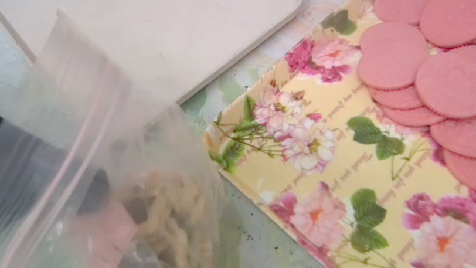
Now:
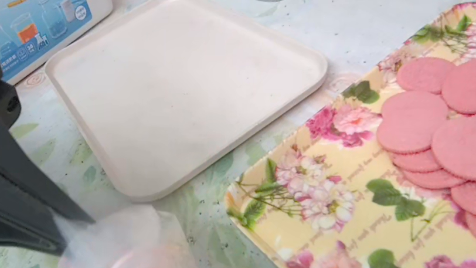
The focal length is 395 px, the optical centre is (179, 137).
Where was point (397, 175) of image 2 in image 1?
[377, 112]
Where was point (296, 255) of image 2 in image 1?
[279, 197]
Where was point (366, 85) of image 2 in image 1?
[344, 14]
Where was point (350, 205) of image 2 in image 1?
[332, 144]
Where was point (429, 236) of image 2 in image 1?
[409, 174]
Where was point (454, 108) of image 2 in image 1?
[431, 42]
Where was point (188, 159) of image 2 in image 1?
[157, 95]
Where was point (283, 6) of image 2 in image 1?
out of view
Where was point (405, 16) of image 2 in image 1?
out of view
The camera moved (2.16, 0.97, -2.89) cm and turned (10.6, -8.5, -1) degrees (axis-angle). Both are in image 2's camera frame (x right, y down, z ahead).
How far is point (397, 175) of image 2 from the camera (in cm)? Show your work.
Same point in image 1: (377, 112)
Lens distortion: small
Without the rotation = (377, 112) rotated by (-10.6, 8.5, 1) degrees = (458, 191)
Parallax in x = 458 − 397 = 61 px
Pixels from centre = 458 − 179 = 279 px
Depth = (focal length × move right − pixels from centre × move ahead) ÷ parallax = (395 × 2.16 − 279 × (-2.89)) ÷ 61 = (853.2 − (-806.31)) ÷ 61 = 1659.51 ÷ 61 = 27.2 cm
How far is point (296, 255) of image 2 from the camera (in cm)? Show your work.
Same point in image 1: (279, 197)
Lens distortion: small, but non-square pixels can throw off triangulation
Estimated depth ≈ 25.2 cm
